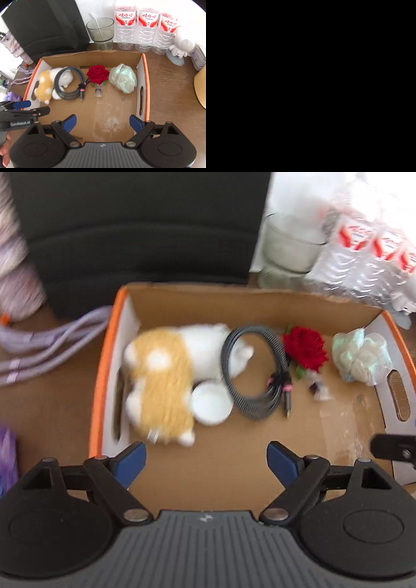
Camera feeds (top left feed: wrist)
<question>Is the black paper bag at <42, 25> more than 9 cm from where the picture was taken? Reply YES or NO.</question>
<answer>YES</answer>
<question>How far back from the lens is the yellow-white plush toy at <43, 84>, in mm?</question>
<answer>245</answer>
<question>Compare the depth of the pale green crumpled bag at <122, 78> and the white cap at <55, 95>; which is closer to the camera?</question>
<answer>pale green crumpled bag</answer>
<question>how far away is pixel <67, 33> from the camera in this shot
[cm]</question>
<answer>20.5</answer>
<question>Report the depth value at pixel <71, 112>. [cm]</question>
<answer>25.5</answer>
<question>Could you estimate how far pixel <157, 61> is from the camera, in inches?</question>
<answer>10.7</answer>
